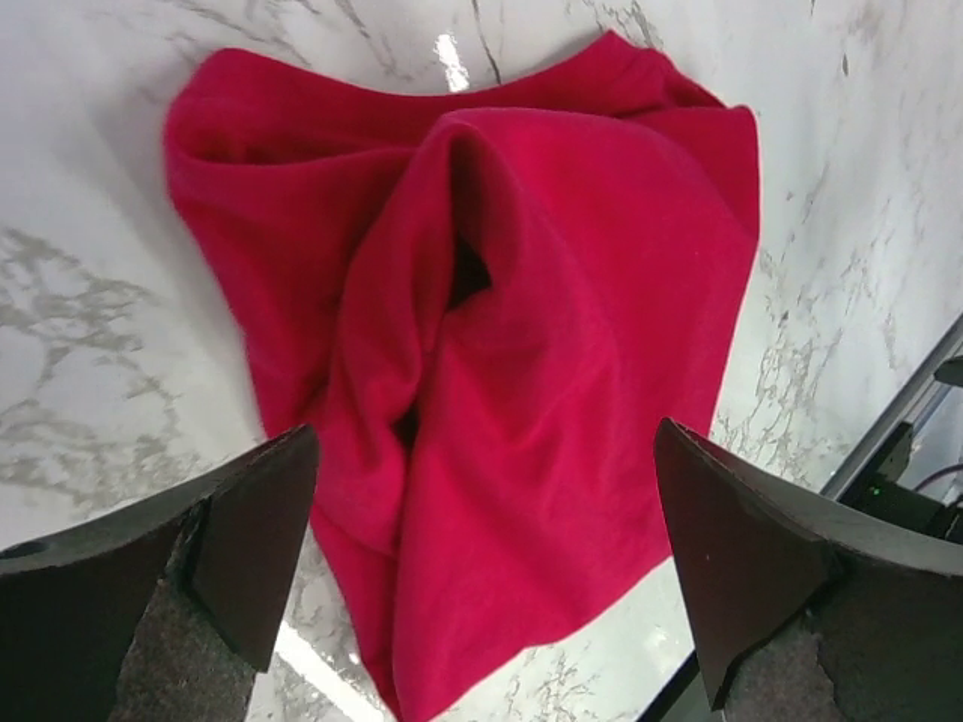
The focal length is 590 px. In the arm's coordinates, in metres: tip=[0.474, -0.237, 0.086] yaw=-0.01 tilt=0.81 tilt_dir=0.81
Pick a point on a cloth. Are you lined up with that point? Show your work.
Cloth: pixel (479, 285)
Spot straight below the gripper: (427, 403)
Offset right in the image ≈ 0.015 m
Offset up in the image ≈ 0.033 m
Image right, in the arm's axes = (cos(yaw), sin(yaw)) = (cos(-0.01), sin(-0.01)) = (1.000, -0.010)
Image up, in the arm's axes = (-sin(yaw), cos(yaw)) = (0.010, 1.000)
Move = offset right × image right + offset up × image up = 0.015 × (1.000, -0.010) + 0.033 × (0.010, 1.000) = (0.015, 0.033) m
New position = tip + move = (0.474, -0.237) + (0.015, 0.033) = (0.489, -0.204) m
Distance to move = √(0.015² + 0.033²) = 0.036 m
Lined up (within 0.02 m)? 0.036 ≥ 0.02, so no
